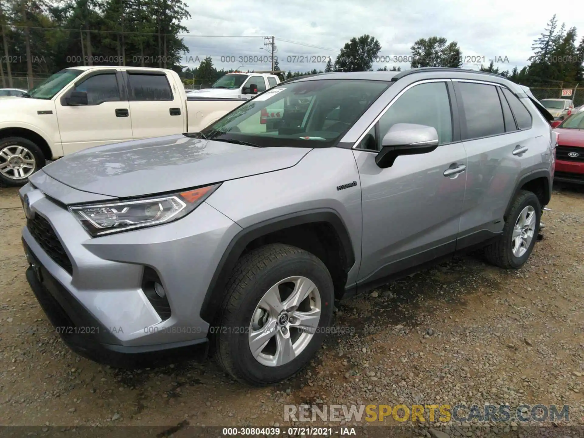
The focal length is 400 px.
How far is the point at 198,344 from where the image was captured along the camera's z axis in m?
1.90

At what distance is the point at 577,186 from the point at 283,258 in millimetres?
8069

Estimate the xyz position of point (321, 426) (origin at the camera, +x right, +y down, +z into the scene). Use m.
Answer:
(0.16, 1.08, 2.08)

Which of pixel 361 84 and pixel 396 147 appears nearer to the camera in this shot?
pixel 396 147

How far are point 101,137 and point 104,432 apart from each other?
5718 millimetres

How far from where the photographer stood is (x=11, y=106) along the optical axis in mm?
5992

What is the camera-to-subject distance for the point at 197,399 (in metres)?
2.21

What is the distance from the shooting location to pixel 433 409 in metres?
2.21

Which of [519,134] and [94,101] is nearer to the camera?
[519,134]

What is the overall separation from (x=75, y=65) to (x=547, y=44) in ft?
249

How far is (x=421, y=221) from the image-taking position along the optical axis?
2746 millimetres

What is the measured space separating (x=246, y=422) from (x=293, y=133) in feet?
5.78

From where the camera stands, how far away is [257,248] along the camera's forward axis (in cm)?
211

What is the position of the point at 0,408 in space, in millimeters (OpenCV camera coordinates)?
(-1528, 996, 2090)

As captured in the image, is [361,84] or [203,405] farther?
[361,84]

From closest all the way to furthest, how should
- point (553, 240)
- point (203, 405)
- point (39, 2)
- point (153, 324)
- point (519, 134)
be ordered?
1. point (153, 324)
2. point (203, 405)
3. point (519, 134)
4. point (553, 240)
5. point (39, 2)

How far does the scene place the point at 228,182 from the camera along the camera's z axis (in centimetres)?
195

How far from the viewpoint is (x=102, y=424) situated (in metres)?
2.02

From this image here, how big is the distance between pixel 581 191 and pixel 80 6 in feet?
181

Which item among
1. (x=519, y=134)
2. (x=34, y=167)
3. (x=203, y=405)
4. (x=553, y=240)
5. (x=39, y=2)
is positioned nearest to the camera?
(x=203, y=405)

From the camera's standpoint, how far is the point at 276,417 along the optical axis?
2121mm

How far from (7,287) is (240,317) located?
2.49 meters

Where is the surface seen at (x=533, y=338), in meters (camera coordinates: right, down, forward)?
(1.74, 0.87, 2.88)
